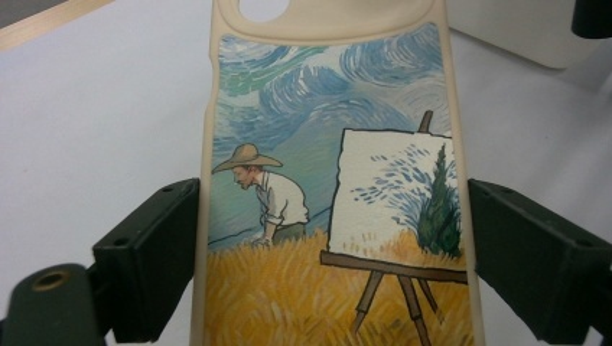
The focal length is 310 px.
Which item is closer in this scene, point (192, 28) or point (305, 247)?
point (305, 247)

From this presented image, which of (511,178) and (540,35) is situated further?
(540,35)

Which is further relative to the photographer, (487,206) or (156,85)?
(156,85)

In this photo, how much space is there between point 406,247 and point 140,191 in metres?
0.182

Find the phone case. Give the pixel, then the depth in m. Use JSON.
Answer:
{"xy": [325, 179], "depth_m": 0.083}

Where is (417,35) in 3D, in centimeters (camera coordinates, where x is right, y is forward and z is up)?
(3.3, 9.2, 4.1)

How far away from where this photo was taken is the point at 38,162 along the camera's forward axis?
0.720 feet

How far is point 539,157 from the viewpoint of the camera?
201 mm

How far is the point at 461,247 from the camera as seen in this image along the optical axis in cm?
7.9

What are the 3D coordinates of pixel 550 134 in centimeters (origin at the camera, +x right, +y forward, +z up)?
(16.6, 21.1, 2.6)

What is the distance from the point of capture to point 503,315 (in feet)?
0.503

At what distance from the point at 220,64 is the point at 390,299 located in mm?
80

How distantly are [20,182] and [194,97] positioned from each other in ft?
0.424

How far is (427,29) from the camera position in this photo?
0.303 feet

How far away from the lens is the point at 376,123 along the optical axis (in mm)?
86

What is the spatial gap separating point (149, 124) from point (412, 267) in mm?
222

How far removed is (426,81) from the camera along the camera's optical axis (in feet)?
0.291

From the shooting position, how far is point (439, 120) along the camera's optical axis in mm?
86
